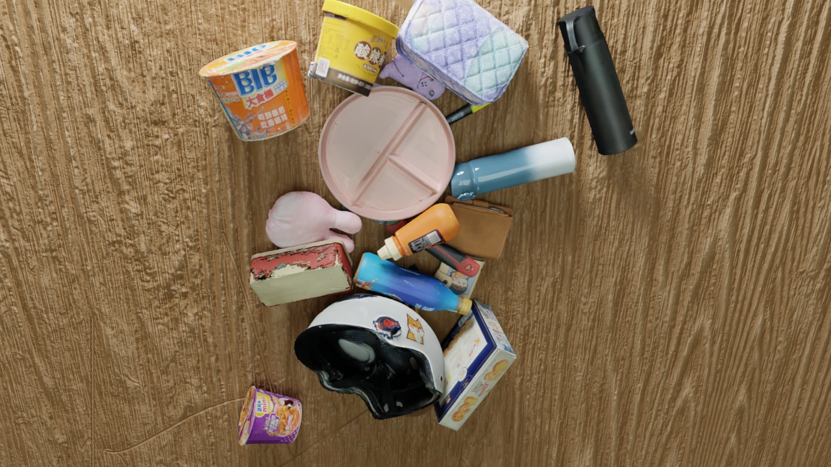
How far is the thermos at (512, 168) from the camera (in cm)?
104.1
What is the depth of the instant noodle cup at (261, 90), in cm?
90.8
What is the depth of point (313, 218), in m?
1.011
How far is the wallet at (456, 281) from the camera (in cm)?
113.2
